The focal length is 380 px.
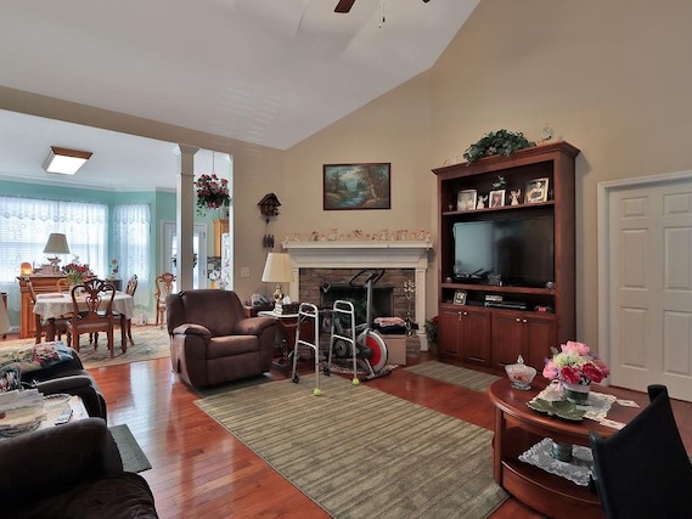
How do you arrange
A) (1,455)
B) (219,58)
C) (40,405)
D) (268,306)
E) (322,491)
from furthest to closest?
(268,306) > (219,58) > (322,491) > (40,405) > (1,455)

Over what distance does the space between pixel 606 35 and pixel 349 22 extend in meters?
2.65

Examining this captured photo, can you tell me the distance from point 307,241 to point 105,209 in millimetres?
4660

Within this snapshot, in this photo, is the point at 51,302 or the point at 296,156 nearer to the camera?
the point at 51,302

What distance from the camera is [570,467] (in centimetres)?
214

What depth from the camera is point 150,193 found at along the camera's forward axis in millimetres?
7675

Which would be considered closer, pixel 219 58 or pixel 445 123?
pixel 219 58

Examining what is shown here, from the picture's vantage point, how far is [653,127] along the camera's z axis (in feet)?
12.1

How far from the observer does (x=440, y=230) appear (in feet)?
16.6

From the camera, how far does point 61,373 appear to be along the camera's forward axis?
2685 mm

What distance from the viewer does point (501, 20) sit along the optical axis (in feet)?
15.8

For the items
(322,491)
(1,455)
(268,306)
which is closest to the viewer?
(1,455)

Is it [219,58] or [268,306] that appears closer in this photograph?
[219,58]

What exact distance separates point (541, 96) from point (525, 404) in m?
3.80

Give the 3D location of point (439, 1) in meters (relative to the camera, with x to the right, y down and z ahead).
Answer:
(1.11, -3.06, 4.55)

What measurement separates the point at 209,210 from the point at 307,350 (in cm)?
476

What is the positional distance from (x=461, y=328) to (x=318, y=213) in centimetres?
260

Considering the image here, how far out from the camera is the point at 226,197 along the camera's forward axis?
515cm

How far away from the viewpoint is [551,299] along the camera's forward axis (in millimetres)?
4347

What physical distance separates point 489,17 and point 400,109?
154 cm

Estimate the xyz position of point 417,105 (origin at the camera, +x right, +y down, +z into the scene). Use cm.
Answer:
(105, -228, 564)

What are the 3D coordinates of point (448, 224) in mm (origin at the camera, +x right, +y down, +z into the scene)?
(1378, -478, 5195)

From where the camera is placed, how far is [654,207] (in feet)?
12.2
